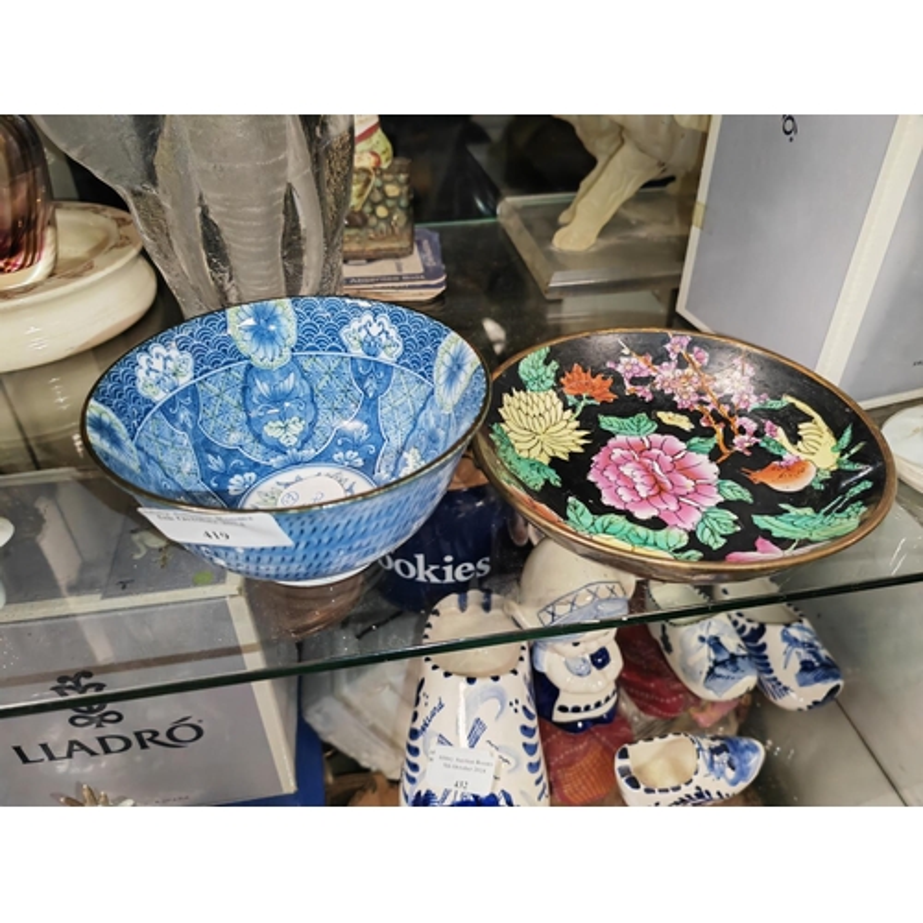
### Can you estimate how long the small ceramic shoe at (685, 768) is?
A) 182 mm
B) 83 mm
B) 83 mm

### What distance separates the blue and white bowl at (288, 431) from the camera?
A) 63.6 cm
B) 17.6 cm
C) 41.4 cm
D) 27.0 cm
A) 63.6 cm

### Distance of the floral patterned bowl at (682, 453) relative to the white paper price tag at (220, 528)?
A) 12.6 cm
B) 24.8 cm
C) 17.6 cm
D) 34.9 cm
B) 24.8 cm

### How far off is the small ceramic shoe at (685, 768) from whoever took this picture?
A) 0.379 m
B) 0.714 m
B) 0.714 m

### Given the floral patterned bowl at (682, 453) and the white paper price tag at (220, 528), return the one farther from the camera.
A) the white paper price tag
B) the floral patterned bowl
B) the floral patterned bowl

